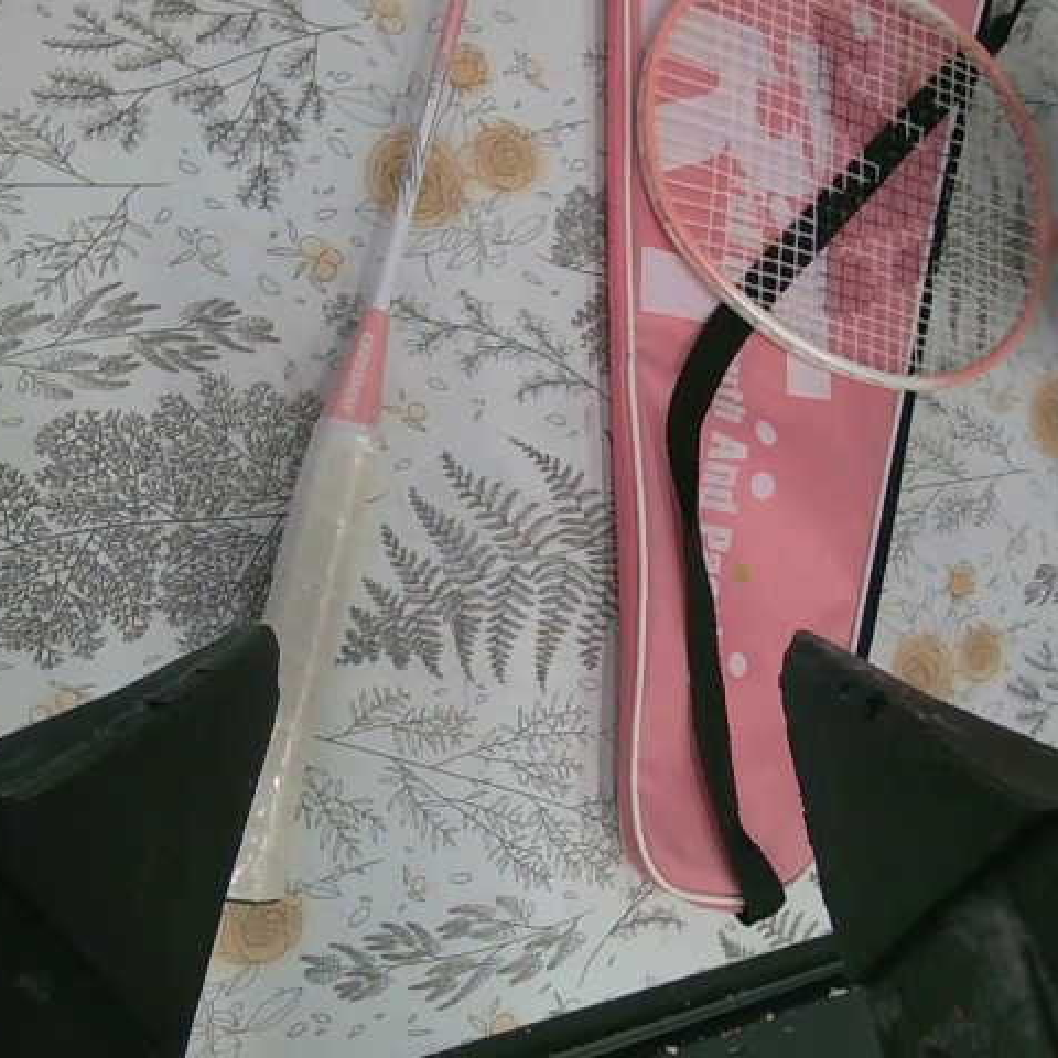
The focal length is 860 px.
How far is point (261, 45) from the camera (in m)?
0.319
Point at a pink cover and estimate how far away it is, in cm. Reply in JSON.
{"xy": [799, 439], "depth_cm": 38.3}
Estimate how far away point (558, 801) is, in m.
0.343
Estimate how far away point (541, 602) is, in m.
0.346
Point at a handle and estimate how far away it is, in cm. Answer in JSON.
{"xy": [314, 574], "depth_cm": 29.2}
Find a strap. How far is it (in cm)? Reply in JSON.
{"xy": [843, 199], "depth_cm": 40.1}
